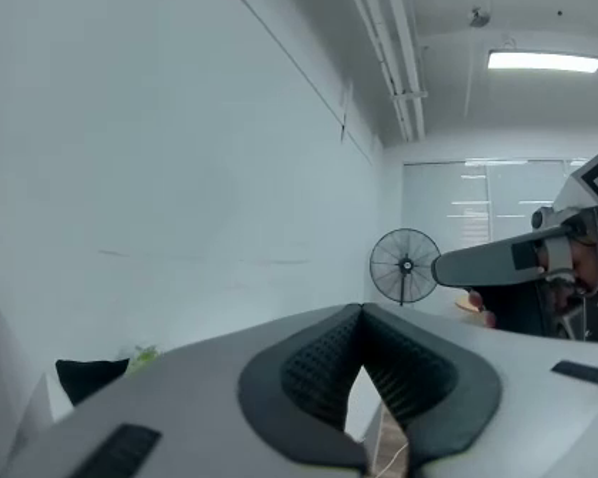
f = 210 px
additional distance pixel (x=386, y=206) beyond pixel (x=336, y=62): 1.4 m
additional distance pixel (x=350, y=194) beyond pixel (x=274, y=12): 1.0 m
additional distance pixel (x=454, y=210) beyond pixel (x=174, y=187): 1.5 m
camera range to pixel (x=518, y=166): 1.7 m
spatial distance pixel (x=274, y=12) to pixel (x=518, y=166): 3.1 m
3D dist pixel (x=174, y=187) to pixel (x=454, y=210): 2.8 m
